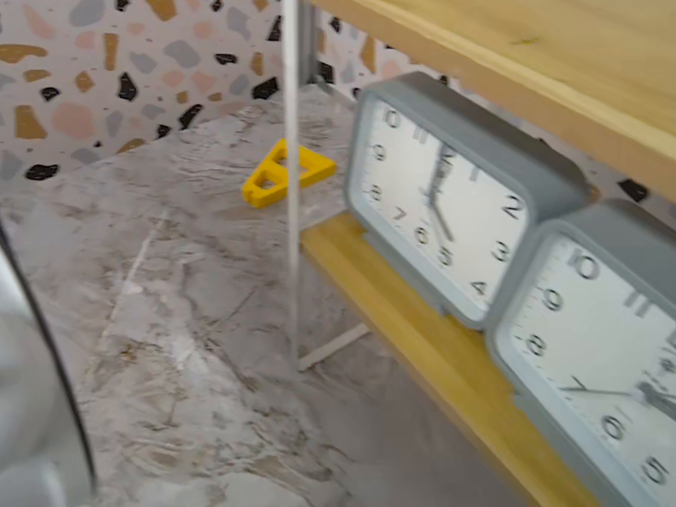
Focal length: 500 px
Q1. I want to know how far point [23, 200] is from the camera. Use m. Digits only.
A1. 0.633

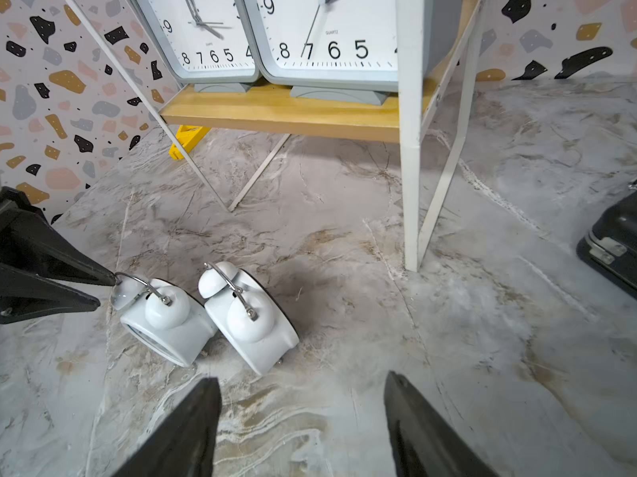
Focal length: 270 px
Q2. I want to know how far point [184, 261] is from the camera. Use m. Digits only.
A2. 0.383

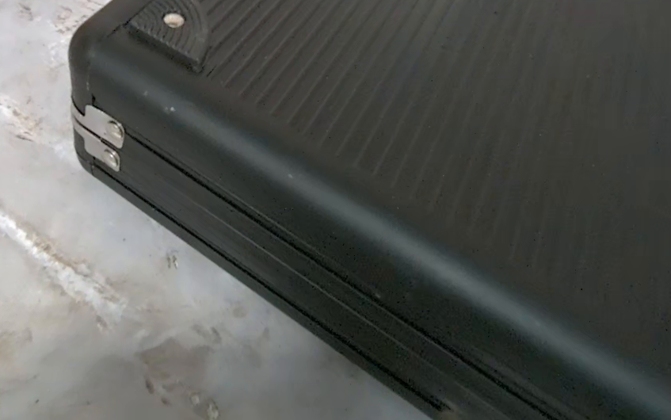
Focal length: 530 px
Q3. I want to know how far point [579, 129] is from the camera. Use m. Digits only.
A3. 0.172

